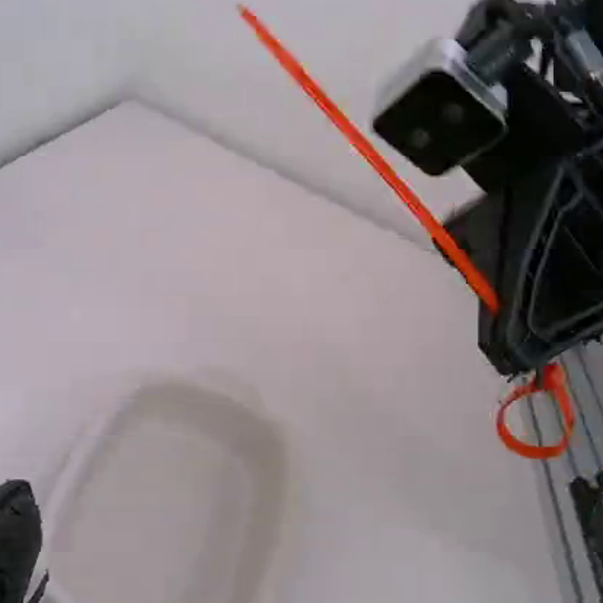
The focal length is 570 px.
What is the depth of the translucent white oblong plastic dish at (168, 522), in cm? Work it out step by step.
Real size ≈ 15.2 cm
Edge pixels: (46, 504), (288, 535)
Apparent size = sqrt((288 - 46)^2 + (535 - 504)^2) = 244 px
Distance from the camera = focal length * real size / apparent size = 570 * 15.2 / 244 = 35.5 cm
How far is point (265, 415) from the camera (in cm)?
45.2
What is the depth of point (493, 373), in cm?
74.5
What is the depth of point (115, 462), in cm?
40.4
